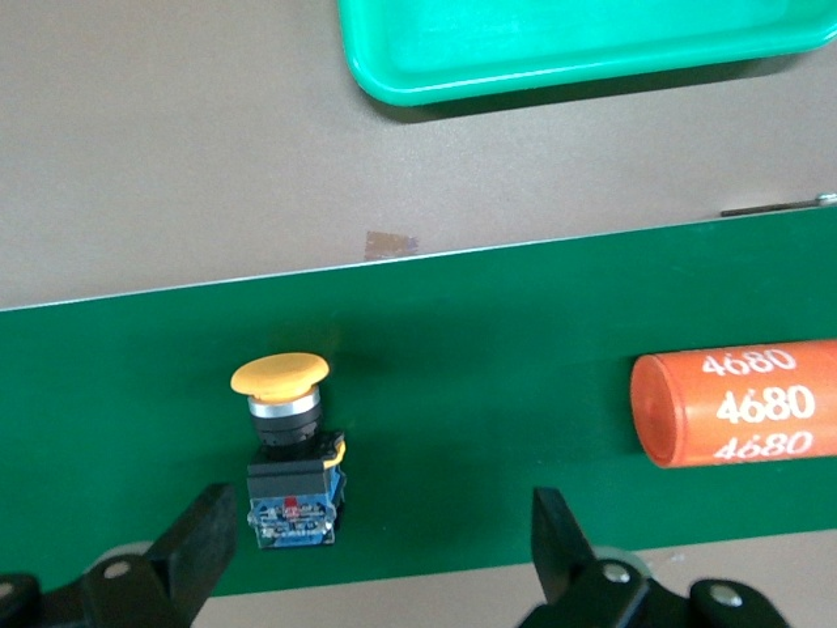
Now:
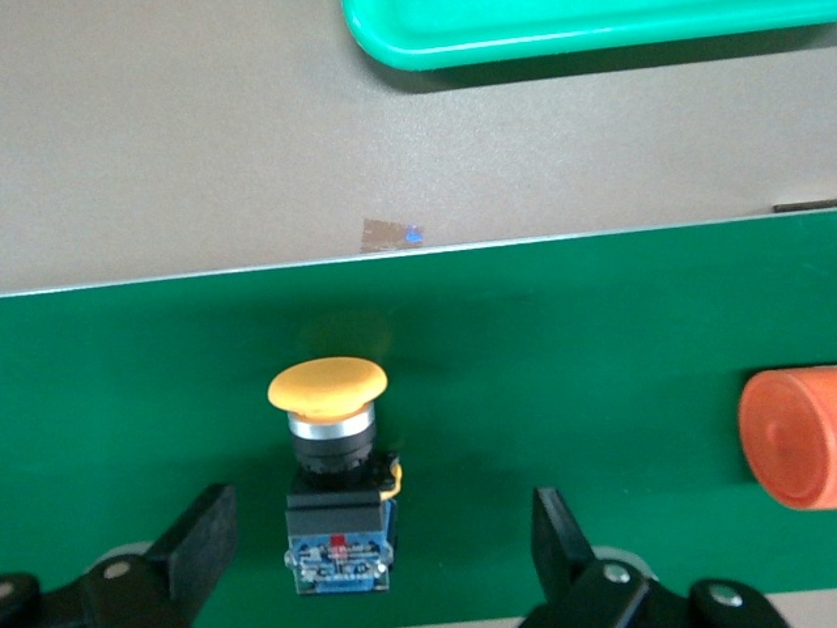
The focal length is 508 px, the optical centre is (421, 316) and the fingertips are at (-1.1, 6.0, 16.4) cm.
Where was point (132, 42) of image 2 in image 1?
[168, 86]
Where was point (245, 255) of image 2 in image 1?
[264, 265]
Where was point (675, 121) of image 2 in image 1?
[632, 141]
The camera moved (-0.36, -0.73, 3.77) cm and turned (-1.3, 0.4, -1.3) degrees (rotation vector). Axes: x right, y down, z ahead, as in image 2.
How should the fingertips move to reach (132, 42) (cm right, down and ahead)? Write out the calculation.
Same point in image 1: (168, 86)
Lens distortion: small
Without the rotation = (168, 86) rotated by (1.3, -0.4, 1.3) degrees = (166, 65)
Shift in x = 166 - 132 = 34 px
Pixels from centre = 166 - 421 = -255 px
Depth = (focal length × move right - pixels from centre × move ahead) / shift = (508 × (-0.36) - (-255) × 3.77) / 34 = (-182.88 - (-961.35)) / 34 = 778.47 / 34 = 22.9 cm
Right of the camera ≈ -13.2 cm
Down from the camera ≈ -12.5 cm
From the fingertips = (right, down, depth) - fingertips = (-13.2, -12.5, 22.9) - (-1.1, 6.0, 16.4) = (-12.1, -18.5, 6.5) cm
Would the fingertips close on that exact spot? no
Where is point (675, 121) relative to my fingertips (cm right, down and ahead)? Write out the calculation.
Same point in image 1: (632, 141)
Lens distortion: small
Without the rotation = (632, 141) rotated by (1.3, -0.4, 1.3) degrees = (634, 133)
Shift in x = 634 - 675 = -41 px
Pixels from centre = 634 - 421 = 213 px
Depth = (focal length × move right - pixels from centre × move ahead) / shift = (508 × (-0.36) - 213 × 3.77) / (-41) = (-182.88 - 803.01) / (-41) = -985.89 / (-41) = 24.0 cm
Right of the camera = (x - centre x) × depth / focal length = (675 - 421) × 24.0 / 508 = 12.0 cm
Down from the camera = (y - centre y) × depth / focal length = (121 - 316) × 24.0 / 508 = -9.2 cm
From the fingertips = (right, down, depth) - fingertips = (12.0, -9.2, 24.0) - (-1.1, 6.0, 16.4) = (13.1, -15.2, 7.6) cm
Would the fingertips close on that exact spot? no
